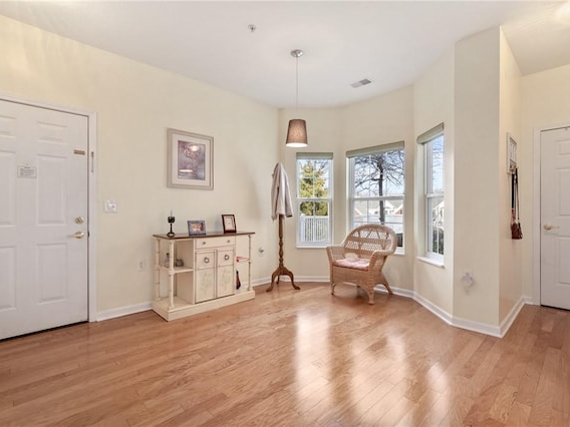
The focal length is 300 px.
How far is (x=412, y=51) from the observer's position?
3.12m

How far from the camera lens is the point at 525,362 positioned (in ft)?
7.40

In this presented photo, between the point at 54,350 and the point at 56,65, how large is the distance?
253 cm

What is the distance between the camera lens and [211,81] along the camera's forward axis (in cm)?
379

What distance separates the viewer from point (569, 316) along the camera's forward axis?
10.7ft

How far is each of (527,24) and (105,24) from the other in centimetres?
372

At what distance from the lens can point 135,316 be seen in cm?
314

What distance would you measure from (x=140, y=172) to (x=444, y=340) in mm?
3420

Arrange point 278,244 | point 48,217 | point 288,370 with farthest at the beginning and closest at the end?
1. point 278,244
2. point 48,217
3. point 288,370

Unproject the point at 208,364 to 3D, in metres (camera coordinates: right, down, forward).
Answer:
(-0.56, 1.10, 2.17)

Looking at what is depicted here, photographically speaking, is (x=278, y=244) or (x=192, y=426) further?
(x=278, y=244)

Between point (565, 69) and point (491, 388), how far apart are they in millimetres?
3605

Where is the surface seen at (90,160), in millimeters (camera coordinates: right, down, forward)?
(-1937, -525, 2949)

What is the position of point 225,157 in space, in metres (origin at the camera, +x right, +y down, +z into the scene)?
(-0.82, -0.76, 4.09)

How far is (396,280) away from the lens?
13.5ft

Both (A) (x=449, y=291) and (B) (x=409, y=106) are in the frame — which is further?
(B) (x=409, y=106)

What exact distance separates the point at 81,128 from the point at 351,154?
342 centimetres

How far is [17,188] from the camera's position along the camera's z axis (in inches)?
101

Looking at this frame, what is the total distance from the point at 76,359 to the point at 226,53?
10.1 ft

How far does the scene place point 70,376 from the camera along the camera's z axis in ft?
6.53

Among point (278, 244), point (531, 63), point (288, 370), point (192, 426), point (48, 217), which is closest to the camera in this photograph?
point (192, 426)

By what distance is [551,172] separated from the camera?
3528 mm

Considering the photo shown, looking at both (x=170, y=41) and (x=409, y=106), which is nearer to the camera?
(x=170, y=41)
